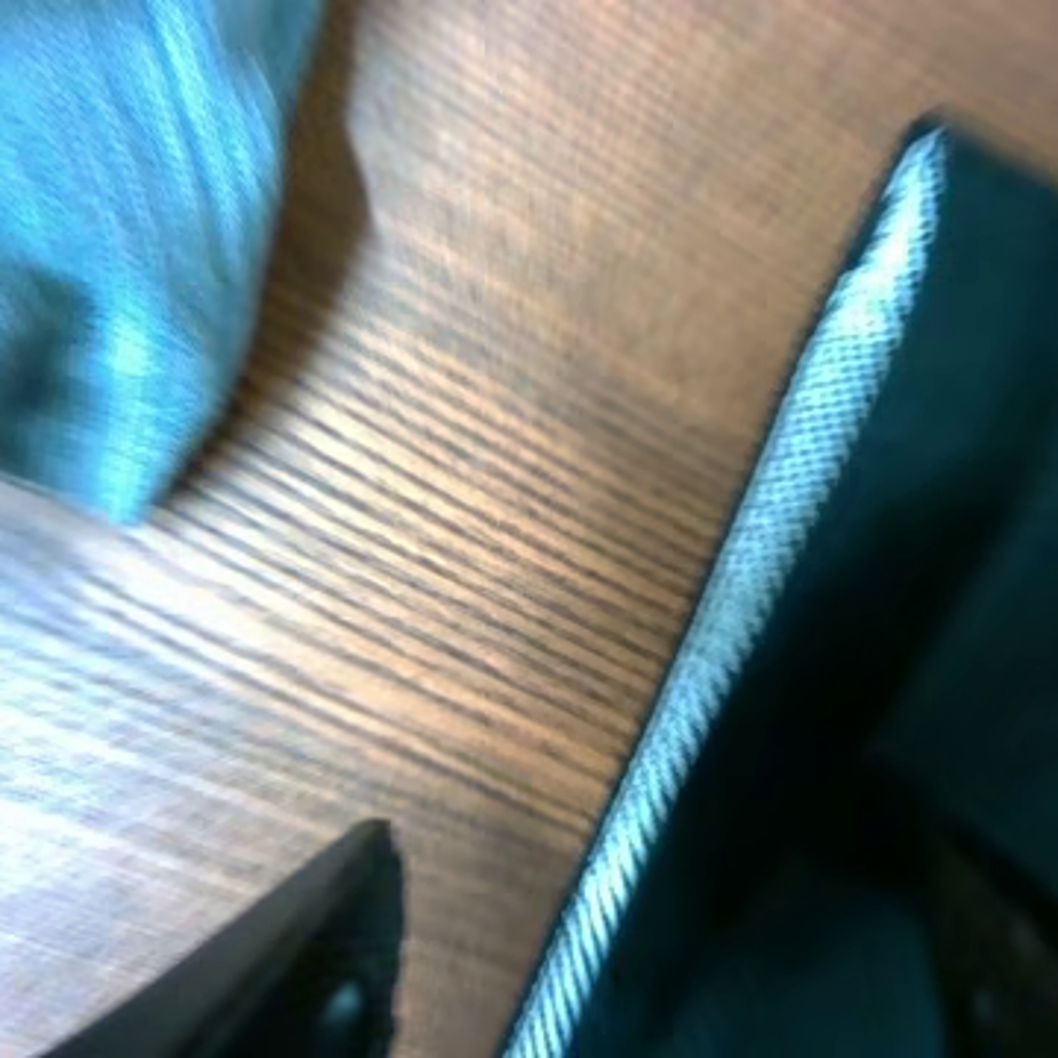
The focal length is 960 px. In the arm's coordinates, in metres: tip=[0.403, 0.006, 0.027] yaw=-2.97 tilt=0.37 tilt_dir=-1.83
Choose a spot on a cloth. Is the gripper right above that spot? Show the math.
Cloth: at (10, 157)
Spot straight below the gripper: (631, 760)
Offset right in the image ~ -0.056 m
Offset up in the image ~ 0.065 m
Image right, in the arm's axes = (cos(yaw), sin(yaw)) = (cos(-2.97), sin(-2.97)) = (-0.985, -0.171)
Image up, in the arm's axes = (-sin(yaw), cos(yaw)) = (0.171, -0.985)
Move = offset right * image right + offset up * image up = -0.056 * (-0.985, -0.171) + 0.065 * (0.171, -0.985) = (0.066, -0.054) m
Goal = tip + move = (0.403, 0.006) + (0.066, -0.054) = (0.469, -0.048) m
Length of the move = sqrt(0.066**2 + (-0.054)**2) = 0.085 m
Lined up (within 0.02 m)? 0.085 >= 0.02, so no
